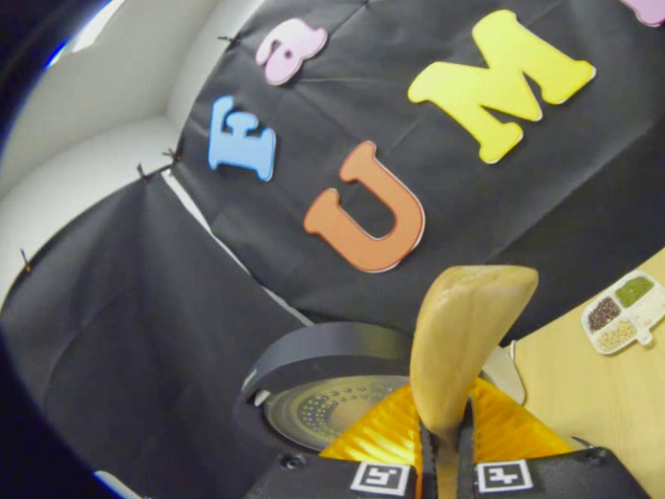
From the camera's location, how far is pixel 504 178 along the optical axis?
0.541 m

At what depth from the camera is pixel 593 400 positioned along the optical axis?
0.278 m

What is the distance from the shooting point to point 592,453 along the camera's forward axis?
0.040 meters

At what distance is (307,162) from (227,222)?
0.364 metres

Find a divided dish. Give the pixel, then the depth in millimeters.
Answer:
(628, 310), 326 millimeters

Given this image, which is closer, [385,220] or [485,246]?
[485,246]

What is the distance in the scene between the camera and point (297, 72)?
0.689 m

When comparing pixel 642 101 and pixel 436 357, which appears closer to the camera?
pixel 436 357

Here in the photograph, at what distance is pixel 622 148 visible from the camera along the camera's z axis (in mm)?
364

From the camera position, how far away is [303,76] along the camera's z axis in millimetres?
687

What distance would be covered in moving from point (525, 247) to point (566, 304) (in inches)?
7.86

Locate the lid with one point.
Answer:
[323,384]

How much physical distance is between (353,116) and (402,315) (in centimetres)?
58.1

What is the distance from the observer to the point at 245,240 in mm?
926

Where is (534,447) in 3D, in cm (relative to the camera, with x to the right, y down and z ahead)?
(5.5, 7.1, 5.9)

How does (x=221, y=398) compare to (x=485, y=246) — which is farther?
(x=221, y=398)

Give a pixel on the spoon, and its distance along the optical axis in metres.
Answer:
(464, 336), 0.077 metres

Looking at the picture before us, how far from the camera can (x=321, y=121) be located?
698 mm

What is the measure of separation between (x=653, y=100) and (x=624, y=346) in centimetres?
57.1

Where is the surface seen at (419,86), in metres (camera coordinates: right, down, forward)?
(0.160, -0.415, 0.574)
